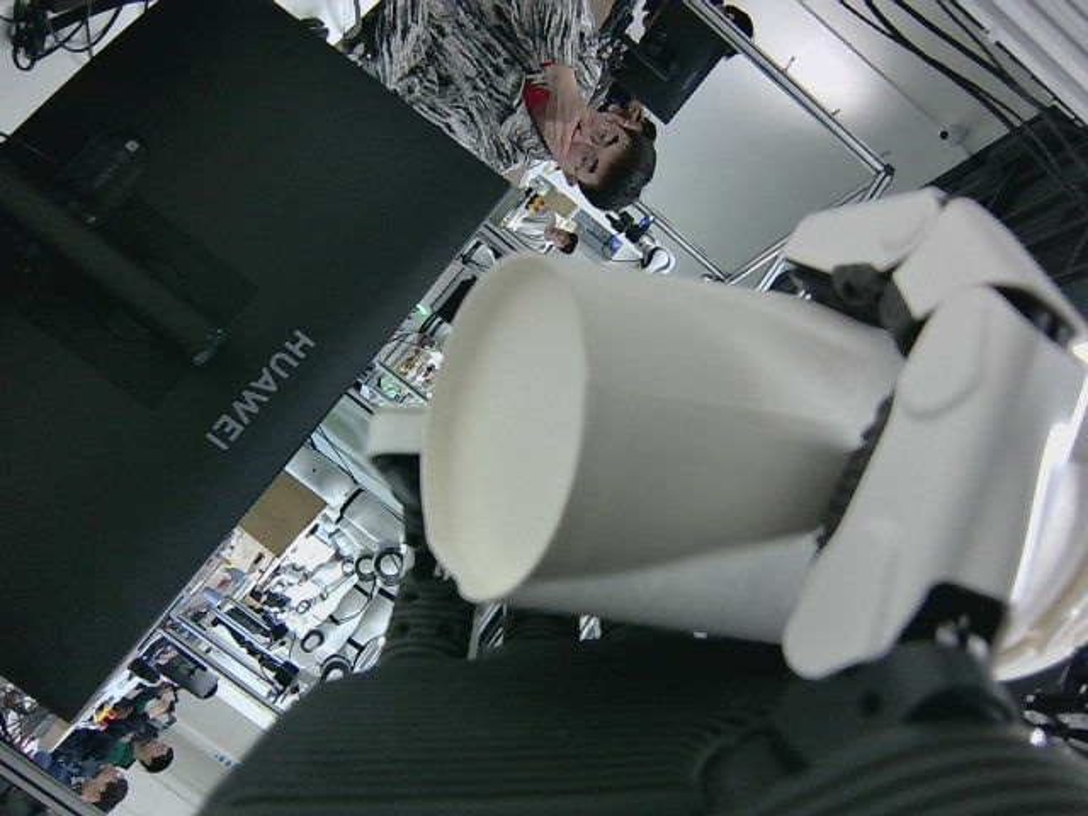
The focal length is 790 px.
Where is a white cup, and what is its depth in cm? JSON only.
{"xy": [640, 437], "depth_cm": 10.4}
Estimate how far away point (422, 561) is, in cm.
16.5
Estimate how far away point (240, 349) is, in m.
0.600
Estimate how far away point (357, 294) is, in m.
0.628
